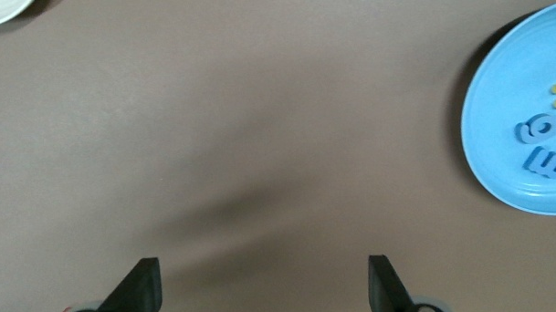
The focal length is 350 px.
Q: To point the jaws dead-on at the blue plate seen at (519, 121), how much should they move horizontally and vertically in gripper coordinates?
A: right 22.9 centimeters; up 5.0 centimeters
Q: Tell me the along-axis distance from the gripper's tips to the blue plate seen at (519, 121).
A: roughly 17.1 centimeters
